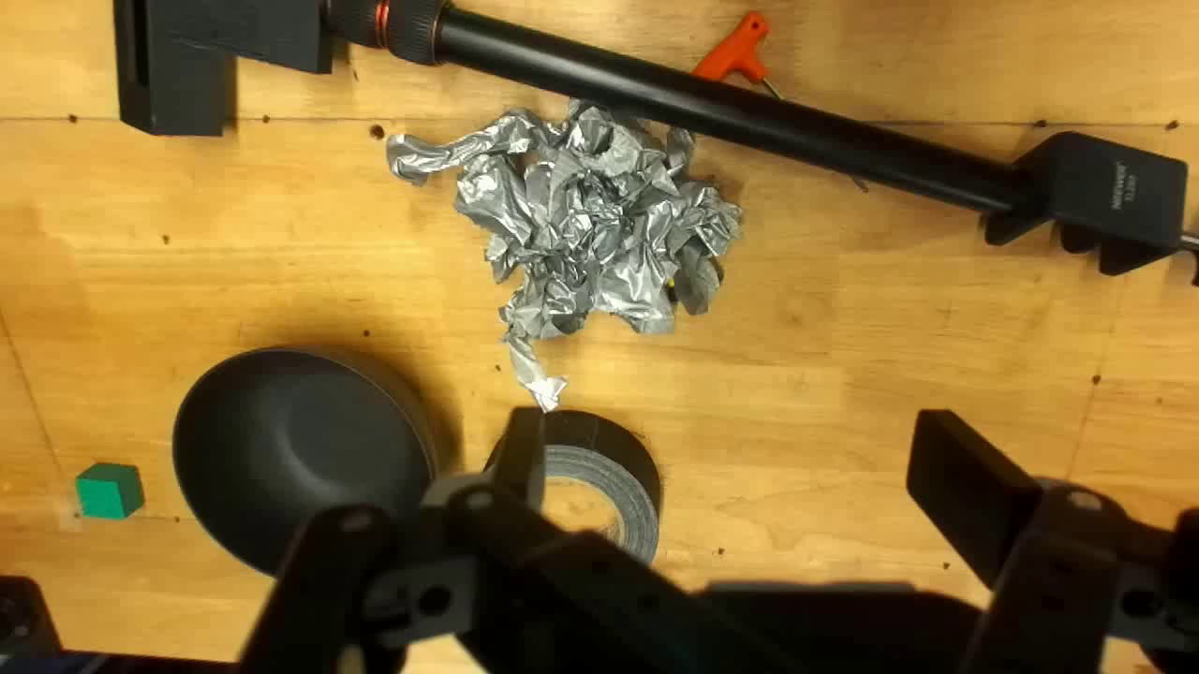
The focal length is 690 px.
1. Length of the black pole at pixel <481, 43> (longest side)? Answer in metres.
0.322 meters
2. How far away from the viewer does the black pole at pixel <481, 43> sit? Answer in metres.
0.357 meters
